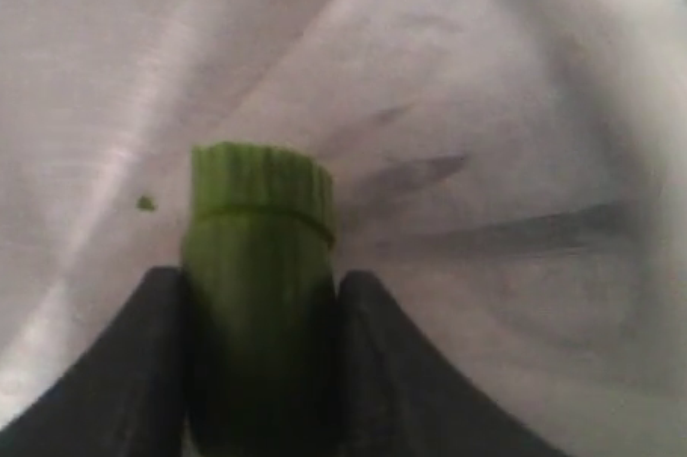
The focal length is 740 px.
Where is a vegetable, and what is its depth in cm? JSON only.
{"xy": [260, 236], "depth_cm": 10.9}
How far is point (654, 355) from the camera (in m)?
0.133
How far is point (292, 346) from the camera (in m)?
0.102
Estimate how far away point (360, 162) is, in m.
0.149
